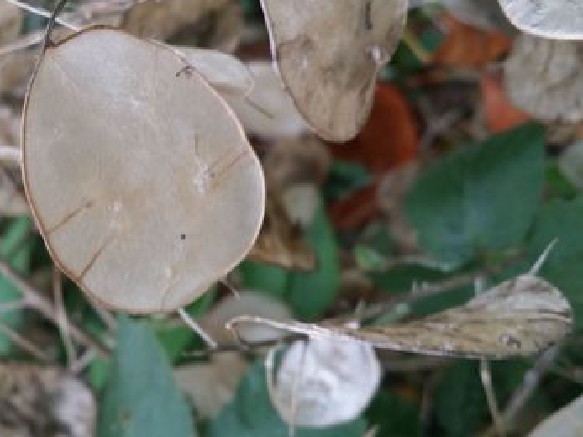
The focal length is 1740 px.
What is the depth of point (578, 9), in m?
0.254
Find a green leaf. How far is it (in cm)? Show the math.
Pixel: (479, 195)
Endpoints: (420, 244), (543, 143)
Size in pixels = sqrt((543 - 420)**2 + (244 - 143)**2) = 159 px
True size ~ 3.1 cm
Distance from the camera = focal length * true size / size in pixels = 1740 * 3.1 / 159 = 33.9 cm
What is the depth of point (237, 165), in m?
0.254
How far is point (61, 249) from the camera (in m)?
0.246
